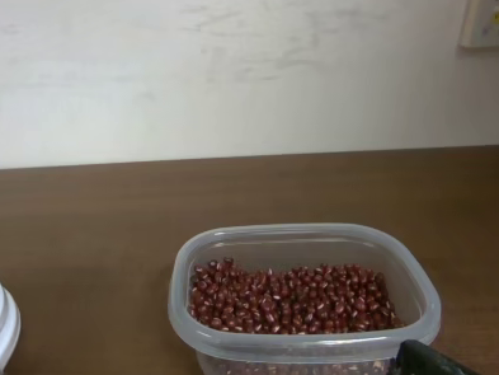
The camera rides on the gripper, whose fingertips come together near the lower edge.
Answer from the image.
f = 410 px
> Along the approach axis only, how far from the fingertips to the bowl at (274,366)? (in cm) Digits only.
10.0
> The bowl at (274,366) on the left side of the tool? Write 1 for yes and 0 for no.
0
